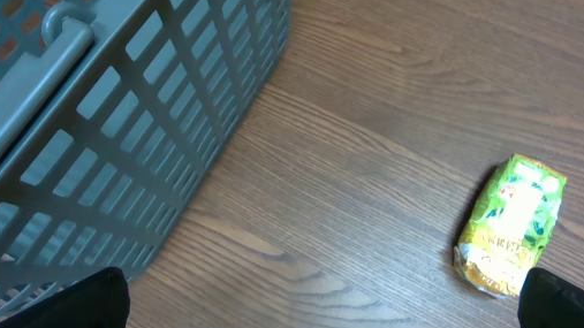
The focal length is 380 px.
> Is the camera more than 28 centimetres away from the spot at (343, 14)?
yes
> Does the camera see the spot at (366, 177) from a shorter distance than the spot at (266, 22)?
no
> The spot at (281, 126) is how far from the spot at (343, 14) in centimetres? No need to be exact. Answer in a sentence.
The segment joining the spot at (343, 14) and the spot at (281, 126) has a length of 17 centimetres.
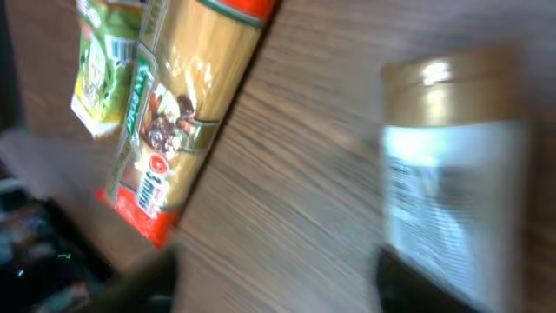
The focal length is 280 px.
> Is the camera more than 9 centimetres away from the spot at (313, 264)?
yes
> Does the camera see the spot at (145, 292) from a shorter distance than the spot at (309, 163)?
yes
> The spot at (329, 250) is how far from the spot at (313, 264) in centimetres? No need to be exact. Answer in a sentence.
The segment joining the spot at (313, 264) and the spot at (329, 250) has a length of 2 centimetres.
